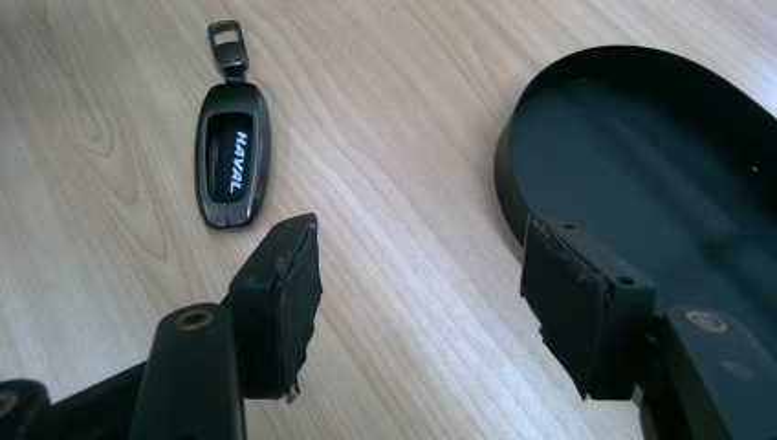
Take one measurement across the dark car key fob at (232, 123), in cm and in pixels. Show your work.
True span ≈ 3.8 cm
Endpoints: (198, 123), (268, 123)
Span in the image = 268 − 198 = 70 px
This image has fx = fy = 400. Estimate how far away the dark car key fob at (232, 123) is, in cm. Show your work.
Depth = focal length × true span / span in the image = 400 × 3.8 / 70 = 21.7 cm
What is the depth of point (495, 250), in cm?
22.3
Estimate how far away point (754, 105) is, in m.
0.223
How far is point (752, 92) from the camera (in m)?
0.269
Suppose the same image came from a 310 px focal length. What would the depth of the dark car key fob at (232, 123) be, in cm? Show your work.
Depth = focal length × true span / span in the image = 310 × 3.8 / 70 = 16.8 cm
